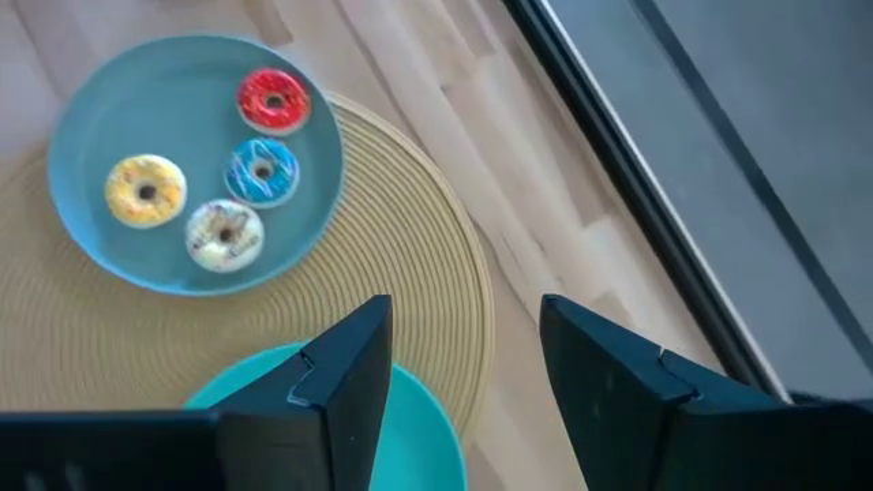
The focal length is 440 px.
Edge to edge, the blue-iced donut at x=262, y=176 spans 46 millimeters.
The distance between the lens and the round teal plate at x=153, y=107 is 314 millimeters.
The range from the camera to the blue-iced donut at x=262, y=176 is 314 millimeters.
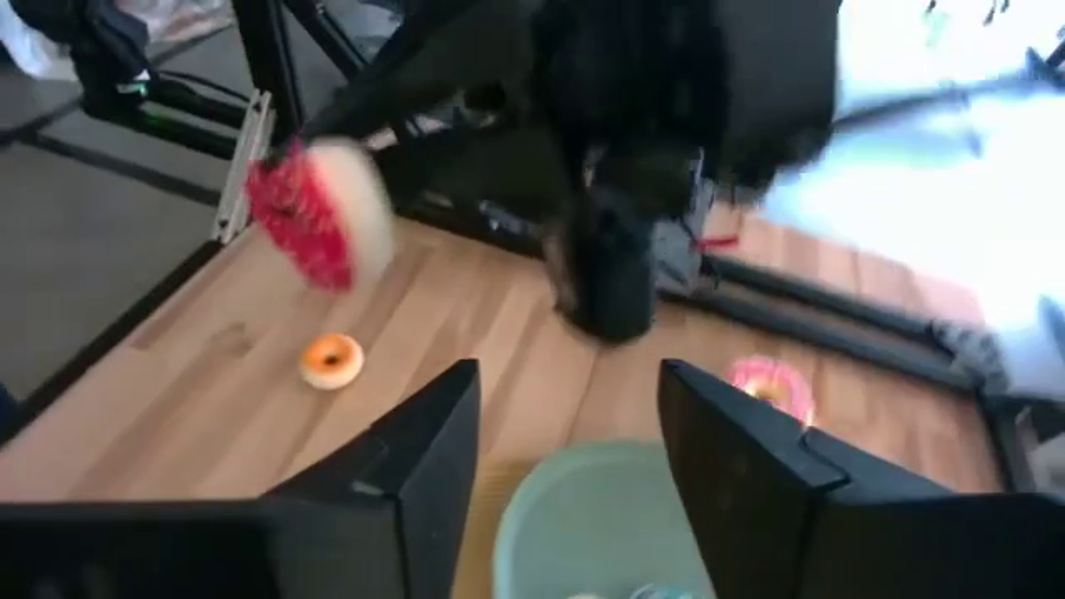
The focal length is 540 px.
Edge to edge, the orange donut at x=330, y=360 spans 49 millimeters.
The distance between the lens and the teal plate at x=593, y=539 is 378 millimeters.
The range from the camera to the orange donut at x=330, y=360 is 439 millimeters.
